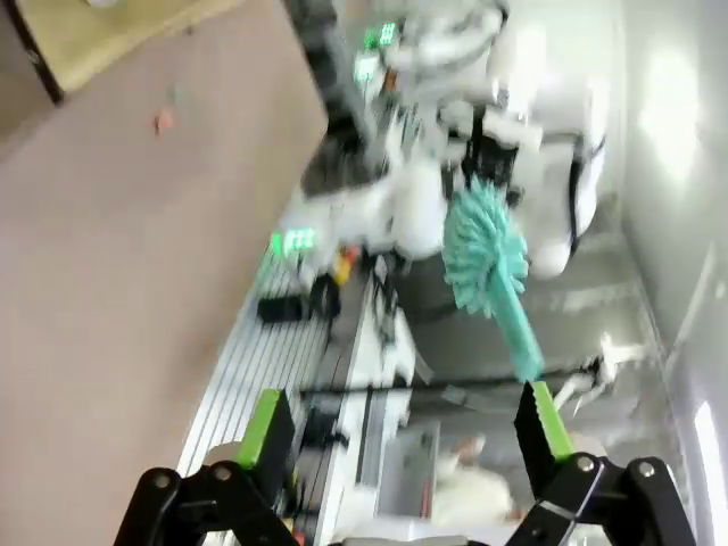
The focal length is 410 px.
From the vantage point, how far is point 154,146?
1.494 feet

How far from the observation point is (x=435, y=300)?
368.5 cm

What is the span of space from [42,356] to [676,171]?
3.297 metres

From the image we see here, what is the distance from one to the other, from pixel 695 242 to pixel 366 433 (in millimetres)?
2547

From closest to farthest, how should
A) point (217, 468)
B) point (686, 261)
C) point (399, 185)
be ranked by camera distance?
point (217, 468)
point (399, 185)
point (686, 261)

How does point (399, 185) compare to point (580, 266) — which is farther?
point (580, 266)

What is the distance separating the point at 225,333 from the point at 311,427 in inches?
19.06

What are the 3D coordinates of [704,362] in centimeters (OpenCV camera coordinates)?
(233.2, 56.9, 210.7)

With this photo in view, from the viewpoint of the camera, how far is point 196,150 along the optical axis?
1.758 feet

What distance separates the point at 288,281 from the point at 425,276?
9.800 feet

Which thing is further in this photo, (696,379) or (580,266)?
(580,266)

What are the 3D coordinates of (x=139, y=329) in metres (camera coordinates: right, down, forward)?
(-0.255, 0.056, 0.415)

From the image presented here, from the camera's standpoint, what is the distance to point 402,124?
2.329 m

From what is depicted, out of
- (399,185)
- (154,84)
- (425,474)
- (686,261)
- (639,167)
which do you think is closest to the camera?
(154,84)

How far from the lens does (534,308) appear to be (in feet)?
10.769

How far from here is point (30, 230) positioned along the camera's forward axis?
0.289 m

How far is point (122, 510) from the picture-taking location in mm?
335

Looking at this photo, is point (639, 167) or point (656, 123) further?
point (639, 167)

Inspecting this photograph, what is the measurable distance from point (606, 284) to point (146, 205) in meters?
3.603

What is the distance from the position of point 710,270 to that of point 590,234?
5.383 ft

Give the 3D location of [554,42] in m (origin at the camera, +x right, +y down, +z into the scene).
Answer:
(1.553, -1.945, 2.749)

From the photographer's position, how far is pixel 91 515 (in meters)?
0.296

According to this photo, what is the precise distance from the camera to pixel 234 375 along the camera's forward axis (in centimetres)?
78.6
